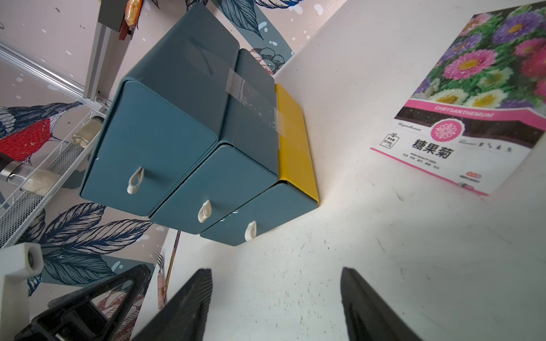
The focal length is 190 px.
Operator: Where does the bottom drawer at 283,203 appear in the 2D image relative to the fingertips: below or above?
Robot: Above.
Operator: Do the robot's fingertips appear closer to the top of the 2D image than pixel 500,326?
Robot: Yes.
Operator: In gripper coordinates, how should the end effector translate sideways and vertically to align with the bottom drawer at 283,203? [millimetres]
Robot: 11 millimetres to the right and 54 millimetres down.
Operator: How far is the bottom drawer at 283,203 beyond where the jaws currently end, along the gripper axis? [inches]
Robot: 5.3 inches.
